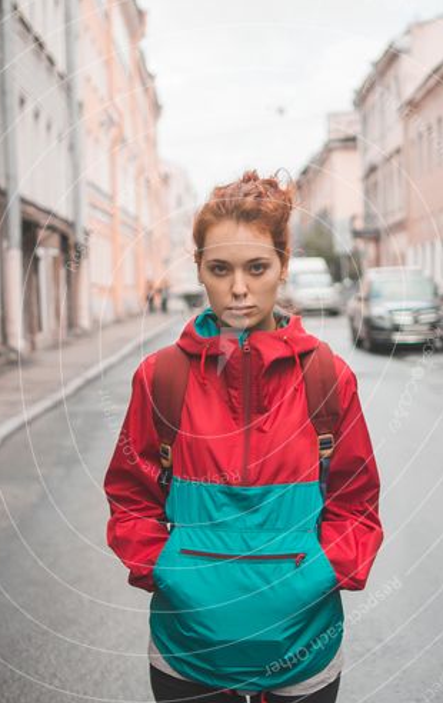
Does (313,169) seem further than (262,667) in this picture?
Yes

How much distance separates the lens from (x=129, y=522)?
227cm

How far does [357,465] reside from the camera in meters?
2.24

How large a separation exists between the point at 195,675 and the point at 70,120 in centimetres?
2700

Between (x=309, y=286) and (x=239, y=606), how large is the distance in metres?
32.8

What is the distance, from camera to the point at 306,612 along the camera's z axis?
2186mm

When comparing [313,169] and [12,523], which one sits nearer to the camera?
[313,169]

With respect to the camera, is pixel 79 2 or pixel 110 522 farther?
pixel 79 2

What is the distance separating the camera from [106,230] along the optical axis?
34.7 metres

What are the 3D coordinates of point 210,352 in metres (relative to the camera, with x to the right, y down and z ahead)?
(-0.02, 0.00, 2.21)

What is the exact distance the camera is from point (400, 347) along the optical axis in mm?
23065

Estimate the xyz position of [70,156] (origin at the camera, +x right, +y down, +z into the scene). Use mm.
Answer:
(-3759, -4862, 28108)

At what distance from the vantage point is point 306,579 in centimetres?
216

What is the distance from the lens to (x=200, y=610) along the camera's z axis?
216cm

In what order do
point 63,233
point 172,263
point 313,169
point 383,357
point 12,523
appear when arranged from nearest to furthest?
point 172,263 → point 313,169 → point 12,523 → point 383,357 → point 63,233

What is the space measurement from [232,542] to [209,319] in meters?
0.45

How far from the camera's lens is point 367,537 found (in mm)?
2240

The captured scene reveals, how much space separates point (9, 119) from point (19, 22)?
5.29 meters

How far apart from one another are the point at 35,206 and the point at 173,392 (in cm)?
2375

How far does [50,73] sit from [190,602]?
27319 mm

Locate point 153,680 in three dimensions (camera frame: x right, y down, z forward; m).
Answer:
(-0.14, 0.68, 2.31)

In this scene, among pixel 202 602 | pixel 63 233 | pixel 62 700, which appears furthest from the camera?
pixel 63 233

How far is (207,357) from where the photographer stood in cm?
222
